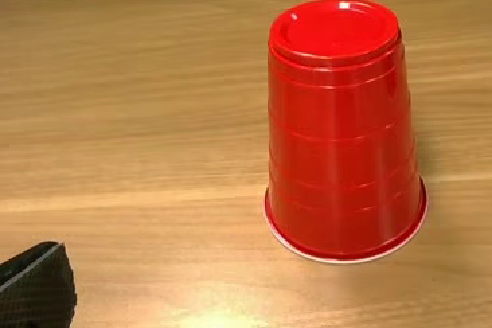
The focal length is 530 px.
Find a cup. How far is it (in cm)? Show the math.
Pixel: (344, 195)
Edge pixels: (269, 130), (412, 130)
Span in the image = 412 - 269 = 143 px
Real span: about 7.1 cm
Depth = focal length * real span / span in the image = 530 * 7.1 / 143 = 26.3 cm
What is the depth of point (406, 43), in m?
0.455
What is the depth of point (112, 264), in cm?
28.2
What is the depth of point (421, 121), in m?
0.364
